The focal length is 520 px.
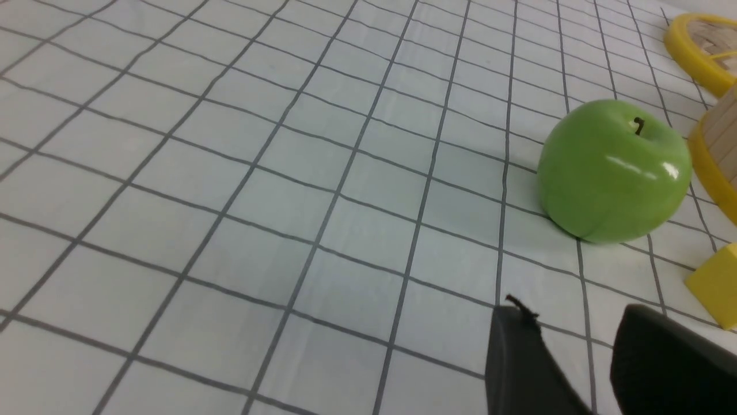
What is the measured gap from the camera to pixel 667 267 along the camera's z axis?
31.8cm

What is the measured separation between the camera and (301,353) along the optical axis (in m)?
0.220

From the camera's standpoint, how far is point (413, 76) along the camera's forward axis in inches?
15.45

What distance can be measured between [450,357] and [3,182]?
219mm

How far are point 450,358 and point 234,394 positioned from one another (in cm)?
9.5

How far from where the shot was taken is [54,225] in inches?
9.09

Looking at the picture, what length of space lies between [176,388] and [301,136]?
16.3cm

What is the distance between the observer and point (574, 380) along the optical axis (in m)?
0.245

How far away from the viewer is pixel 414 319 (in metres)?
0.246

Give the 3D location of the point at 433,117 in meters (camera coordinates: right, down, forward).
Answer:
(0.043, -0.067, 0.361)

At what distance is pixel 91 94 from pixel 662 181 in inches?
12.23

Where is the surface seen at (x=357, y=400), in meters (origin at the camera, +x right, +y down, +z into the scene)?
(-0.006, 0.076, 0.213)

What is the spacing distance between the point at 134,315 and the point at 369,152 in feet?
0.535

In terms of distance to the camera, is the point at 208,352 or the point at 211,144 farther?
the point at 211,144

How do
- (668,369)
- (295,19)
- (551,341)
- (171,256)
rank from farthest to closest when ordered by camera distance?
(295,19)
(551,341)
(171,256)
(668,369)

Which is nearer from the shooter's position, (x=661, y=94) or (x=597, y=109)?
(x=597, y=109)

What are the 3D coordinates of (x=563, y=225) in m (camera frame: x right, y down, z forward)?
(0.113, 0.007, 0.307)

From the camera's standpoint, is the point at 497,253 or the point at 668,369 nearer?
the point at 668,369

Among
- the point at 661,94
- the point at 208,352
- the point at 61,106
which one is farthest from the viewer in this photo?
the point at 661,94

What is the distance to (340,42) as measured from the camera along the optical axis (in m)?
0.397

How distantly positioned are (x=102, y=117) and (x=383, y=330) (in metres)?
0.188

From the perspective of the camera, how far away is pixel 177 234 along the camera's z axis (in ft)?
0.800

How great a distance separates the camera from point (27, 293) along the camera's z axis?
0.208m
